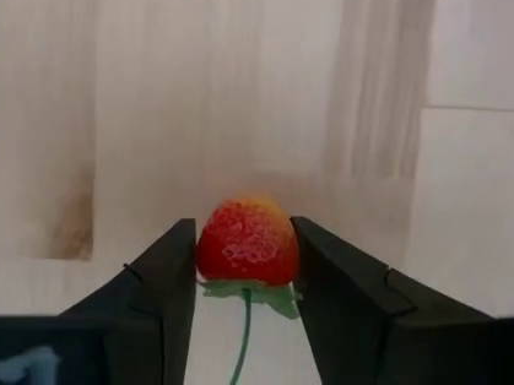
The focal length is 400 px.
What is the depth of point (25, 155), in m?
0.118
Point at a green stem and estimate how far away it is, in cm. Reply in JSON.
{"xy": [247, 292], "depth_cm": 9.3}
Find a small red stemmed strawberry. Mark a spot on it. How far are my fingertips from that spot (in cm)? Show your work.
Where the fingertips would meet: at (242, 232), depth ≈ 10.9 cm
Small red stemmed strawberry: at (247, 256), depth ≈ 9.1 cm
Forward = object depth − fingertip depth = 9.1 − 10.9 = -1.8 cm
Right of the fingertips ≈ -0.1 cm
Down from the fingertips ≈ 0.3 cm
Total distance = √(forward² + right² + down²) = √((-1.8)² + (-0.1)² + 0.3²) = 1.8 cm
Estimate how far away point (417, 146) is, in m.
0.111
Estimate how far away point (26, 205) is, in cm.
12.0
